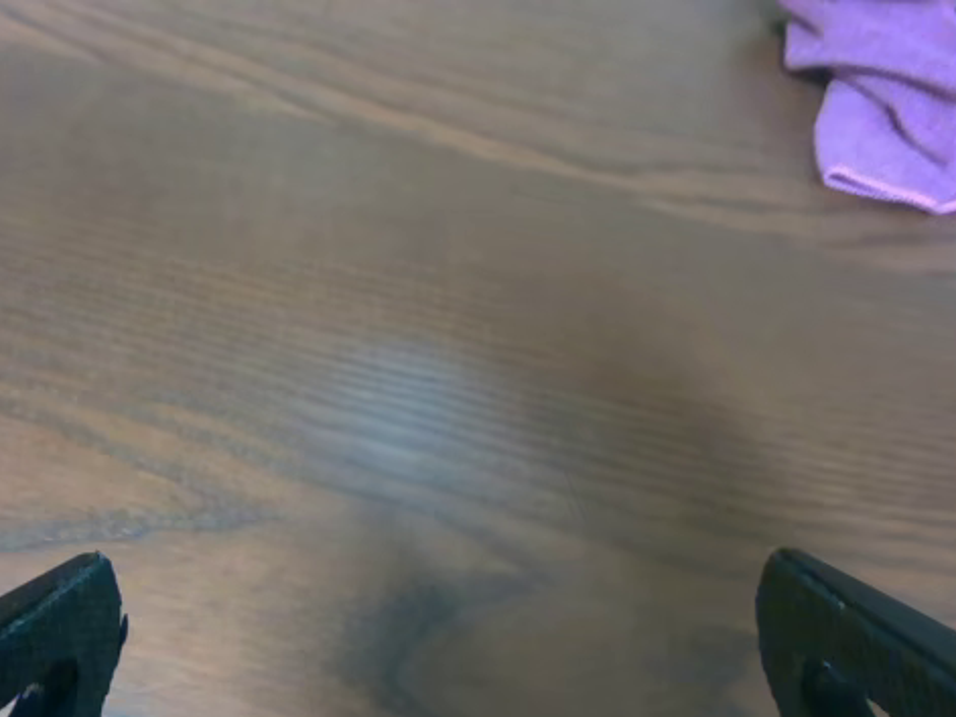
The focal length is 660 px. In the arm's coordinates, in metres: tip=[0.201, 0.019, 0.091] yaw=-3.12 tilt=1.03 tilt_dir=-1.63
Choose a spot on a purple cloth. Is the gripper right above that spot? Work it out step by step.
Purple cloth: pixel (928, 133)
Where the gripper would land: (376, 697)
Gap right in the image ≈ 0.265 m
Gap up in the image ≈ 0.259 m
Image right, in the arm's axes = (cos(yaw), sin(yaw)) = (cos(-3.12), sin(-3.12)) = (-1.000, -0.022)
Image up, in the arm's axes = (-sin(yaw), cos(yaw)) = (0.022, -1.000)
Move = gap right × image right + gap up × image up = 0.265 × (-1.000, -0.022) + 0.259 × (0.022, -1.000) = (-0.259, -0.265) m
New position = tip + move = (0.201, 0.019) + (-0.259, -0.265) = (-0.058, -0.246) m
Length of the move = √((-0.259)² + (-0.265)²) = 0.371 m
Lined up (within 0.02 m)? 0.371 ≥ 0.02, so no
